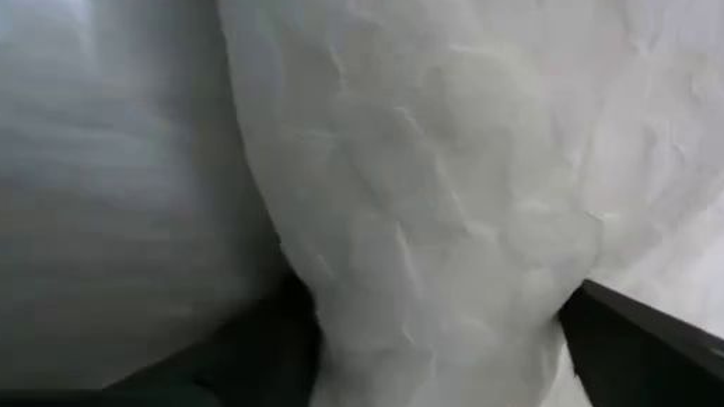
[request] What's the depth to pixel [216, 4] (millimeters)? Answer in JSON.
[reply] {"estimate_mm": 89}
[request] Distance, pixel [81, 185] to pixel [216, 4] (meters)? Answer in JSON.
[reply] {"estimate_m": 0.041}
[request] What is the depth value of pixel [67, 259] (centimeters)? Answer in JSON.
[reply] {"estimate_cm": 7.7}
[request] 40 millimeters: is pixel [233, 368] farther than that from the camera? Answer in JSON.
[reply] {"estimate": true}
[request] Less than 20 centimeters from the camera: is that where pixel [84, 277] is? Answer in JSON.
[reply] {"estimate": true}
